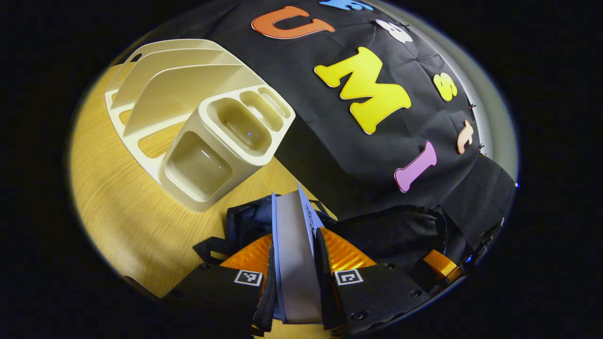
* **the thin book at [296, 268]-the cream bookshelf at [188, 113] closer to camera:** the thin book
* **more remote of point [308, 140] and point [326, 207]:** point [326, 207]
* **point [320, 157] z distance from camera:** 54.9 centimetres
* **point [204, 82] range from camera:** 19.2 centimetres
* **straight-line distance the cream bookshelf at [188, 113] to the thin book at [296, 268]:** 38.8 centimetres
